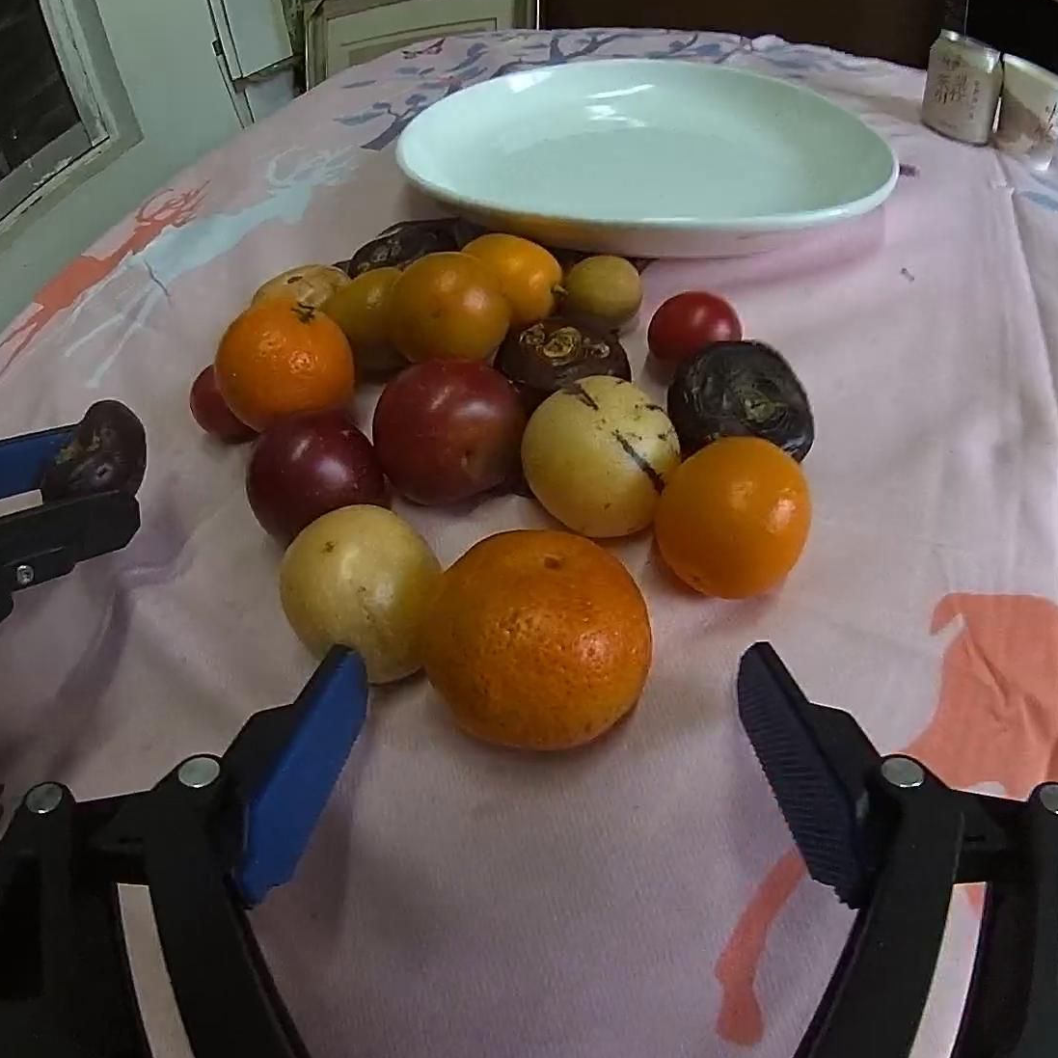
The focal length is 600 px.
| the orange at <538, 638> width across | 4.4cm |
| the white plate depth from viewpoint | 28.4cm |
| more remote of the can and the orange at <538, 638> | the can |
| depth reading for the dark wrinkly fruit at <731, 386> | 15.2cm |
